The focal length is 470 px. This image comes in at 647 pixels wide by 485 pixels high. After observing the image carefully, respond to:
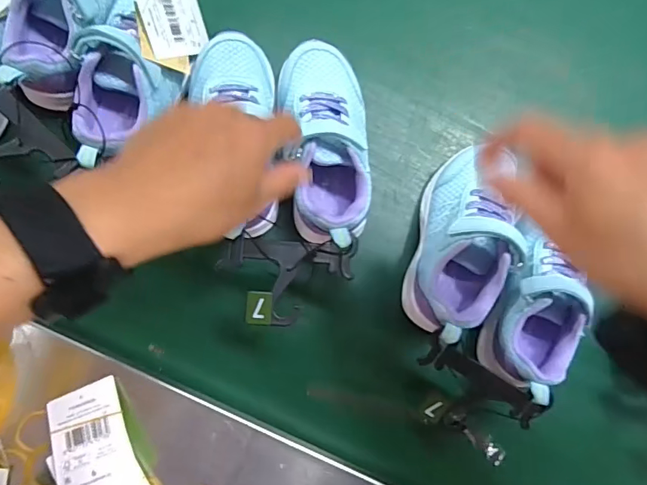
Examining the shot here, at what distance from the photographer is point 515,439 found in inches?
15.99

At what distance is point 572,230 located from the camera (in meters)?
0.212

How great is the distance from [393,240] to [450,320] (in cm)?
9.4

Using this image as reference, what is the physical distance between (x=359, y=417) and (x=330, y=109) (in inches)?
9.97

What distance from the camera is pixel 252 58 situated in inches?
14.82

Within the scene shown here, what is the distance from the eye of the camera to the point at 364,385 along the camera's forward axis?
1.299 feet

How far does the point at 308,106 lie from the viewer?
1.179 feet

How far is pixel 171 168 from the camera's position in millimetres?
225

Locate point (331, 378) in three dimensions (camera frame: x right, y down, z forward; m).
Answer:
(0.007, 0.115, 0.393)

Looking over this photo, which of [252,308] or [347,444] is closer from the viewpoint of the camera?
[252,308]

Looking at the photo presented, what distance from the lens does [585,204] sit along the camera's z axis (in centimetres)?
20.6

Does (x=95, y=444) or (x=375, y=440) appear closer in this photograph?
(x=95, y=444)

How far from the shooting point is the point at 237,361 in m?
0.382

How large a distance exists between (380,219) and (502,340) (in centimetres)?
14.0

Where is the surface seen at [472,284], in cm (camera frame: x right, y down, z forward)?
(12.4, 3.5, 38.8)

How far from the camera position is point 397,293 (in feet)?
1.329

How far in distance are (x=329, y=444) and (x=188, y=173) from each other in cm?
26.3

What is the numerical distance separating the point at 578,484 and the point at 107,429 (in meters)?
0.397

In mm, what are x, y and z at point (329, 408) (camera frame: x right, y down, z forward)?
(5, 138, 388)

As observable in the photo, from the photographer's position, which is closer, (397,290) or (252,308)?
(252,308)

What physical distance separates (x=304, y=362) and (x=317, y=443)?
0.212 ft
